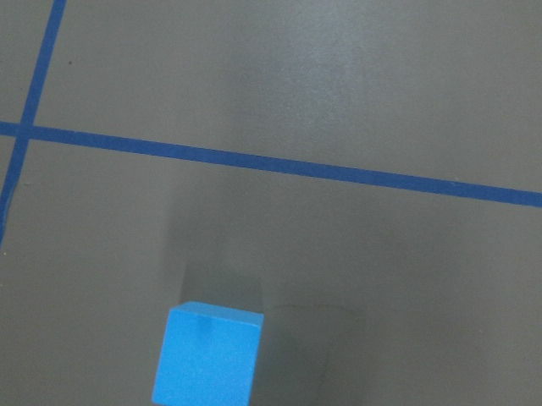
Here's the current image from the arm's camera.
**Question:** Based on this photo, what's the distance between point (307, 74) and point (520, 338)? [cm] Digits only.
**Answer:** 23.0

**Question:** please estimate depth for point (392, 361)
[cm] Digits only.
**Answer:** 25.3

**Question:** What's the depth to point (520, 338)? [cm] Digits only.
**Answer:** 25.4

**Question:** Point (353, 141) to point (392, 361), how far? [cm] Digits only.
**Answer:** 15.0

